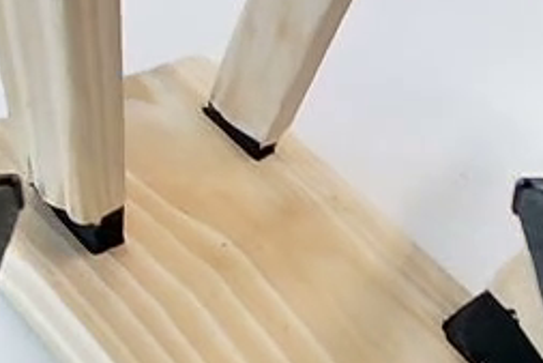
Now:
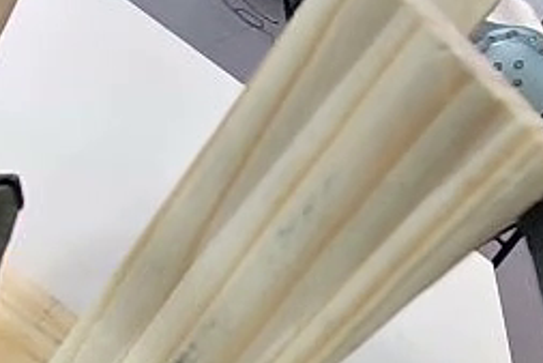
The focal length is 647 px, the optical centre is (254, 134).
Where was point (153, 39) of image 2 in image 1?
out of view
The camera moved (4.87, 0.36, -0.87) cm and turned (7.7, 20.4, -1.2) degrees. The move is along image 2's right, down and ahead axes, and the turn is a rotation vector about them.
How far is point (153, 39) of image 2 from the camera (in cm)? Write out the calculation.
Same point in image 1: out of view, so can't triangulate
Depth by eye ≈ 70.1 cm
